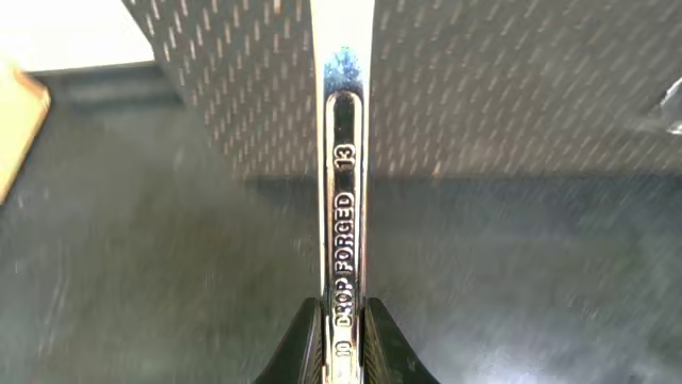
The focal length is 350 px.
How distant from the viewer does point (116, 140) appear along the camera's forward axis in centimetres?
52.5

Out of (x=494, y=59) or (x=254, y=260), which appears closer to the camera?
(x=494, y=59)

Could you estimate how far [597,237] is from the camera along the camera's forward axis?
348 mm

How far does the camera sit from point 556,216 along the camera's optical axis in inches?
14.34

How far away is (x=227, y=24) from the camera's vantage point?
0.902 feet

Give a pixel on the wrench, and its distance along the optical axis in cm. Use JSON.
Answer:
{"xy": [343, 192], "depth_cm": 8.6}

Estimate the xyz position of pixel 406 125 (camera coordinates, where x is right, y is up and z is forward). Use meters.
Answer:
(0.073, 0.068, 0.347)

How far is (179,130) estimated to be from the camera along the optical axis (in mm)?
511

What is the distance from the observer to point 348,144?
8.3 centimetres

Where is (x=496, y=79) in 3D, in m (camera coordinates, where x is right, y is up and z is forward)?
(0.138, 0.096, 0.292)

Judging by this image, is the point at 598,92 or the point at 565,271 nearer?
the point at 598,92

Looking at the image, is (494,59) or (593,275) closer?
(494,59)

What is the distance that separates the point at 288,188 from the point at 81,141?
0.36 metres

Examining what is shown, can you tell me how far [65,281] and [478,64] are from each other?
53.3cm

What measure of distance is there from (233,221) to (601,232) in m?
0.41

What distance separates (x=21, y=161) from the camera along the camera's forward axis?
1.781ft

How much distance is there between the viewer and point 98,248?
0.45 m

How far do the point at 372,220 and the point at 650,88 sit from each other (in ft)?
0.89
